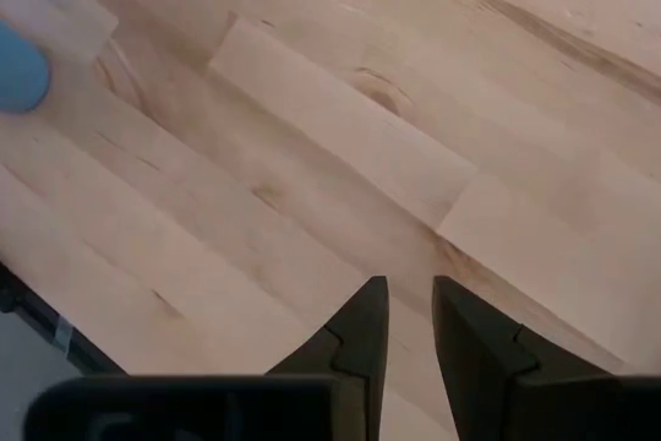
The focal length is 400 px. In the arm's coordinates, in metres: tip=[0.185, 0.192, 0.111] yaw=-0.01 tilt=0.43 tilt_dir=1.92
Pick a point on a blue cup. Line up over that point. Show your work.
Blue cup: at (17, 60)
Where the gripper would land: (430, 262)
Offset right in the picture ≈ -0.274 m
Offset up in the picture ≈ 0.133 m
Picture right, in the arm's axes = (cos(yaw), sin(yaw)) = (cos(-0.01), sin(-0.01)) = (1.000, -0.010)
Picture up, in the arm's axes = (-sin(yaw), cos(yaw)) = (0.010, 1.000)
Move = offset right · picture right + offset up · picture up = -0.274 · (1.000, -0.010) + 0.133 · (0.010, 1.000) = (-0.273, 0.136) m
Target = tip + move = (0.185, 0.192) + (-0.273, 0.136) = (-0.088, 0.328) m
Length of the move = √((-0.273)² + 0.136²) = 0.305 m
Lined up before the move (within 0.02 m)? 0.305 ≥ 0.02, so no
